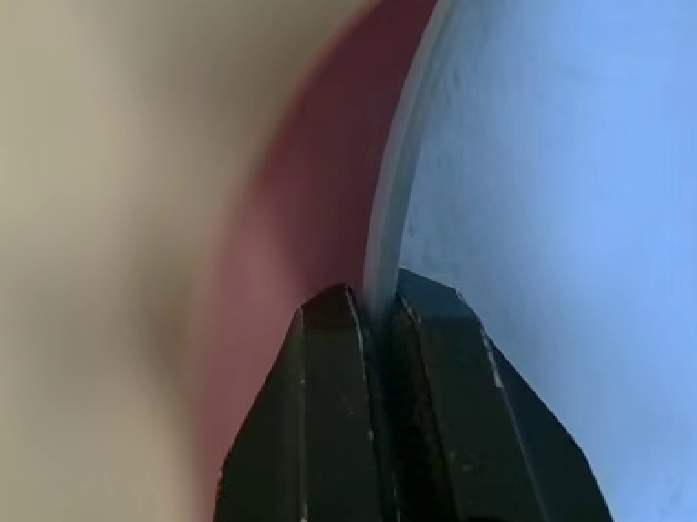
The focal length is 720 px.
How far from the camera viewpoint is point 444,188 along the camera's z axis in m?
0.11

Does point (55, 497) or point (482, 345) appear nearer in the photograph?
point (482, 345)

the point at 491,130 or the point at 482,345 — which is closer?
the point at 482,345

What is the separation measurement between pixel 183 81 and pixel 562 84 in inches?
2.69

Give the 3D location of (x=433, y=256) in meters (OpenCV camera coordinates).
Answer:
(0.013, -0.001, 0.110)

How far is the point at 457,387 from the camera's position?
0.232 feet

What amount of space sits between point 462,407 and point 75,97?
0.310ft

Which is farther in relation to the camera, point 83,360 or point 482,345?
point 83,360

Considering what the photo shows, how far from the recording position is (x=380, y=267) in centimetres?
8.9

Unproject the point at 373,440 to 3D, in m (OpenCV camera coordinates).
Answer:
(0.002, 0.016, 0.066)

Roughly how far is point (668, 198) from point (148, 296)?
96 millimetres

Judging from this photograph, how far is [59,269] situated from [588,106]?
95mm

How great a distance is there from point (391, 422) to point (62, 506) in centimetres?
7.8

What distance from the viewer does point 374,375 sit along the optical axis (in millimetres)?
76

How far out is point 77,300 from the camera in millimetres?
127

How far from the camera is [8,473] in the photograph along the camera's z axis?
0.12 meters

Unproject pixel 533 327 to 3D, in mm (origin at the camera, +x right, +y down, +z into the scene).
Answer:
(30, 11, 121)

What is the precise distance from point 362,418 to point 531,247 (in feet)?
0.20

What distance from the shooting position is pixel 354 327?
79 mm

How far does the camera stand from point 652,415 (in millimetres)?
138

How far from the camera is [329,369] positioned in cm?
7.3
